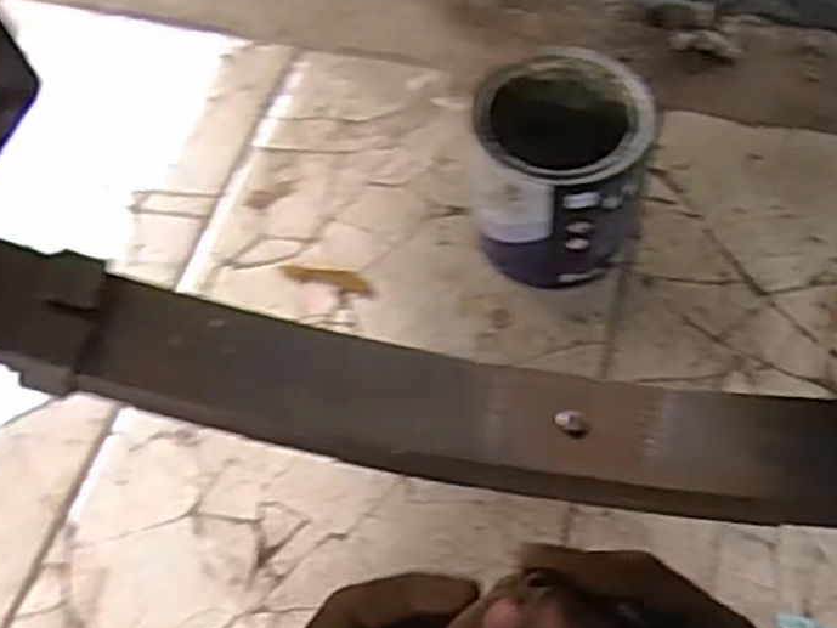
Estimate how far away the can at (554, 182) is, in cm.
81.1
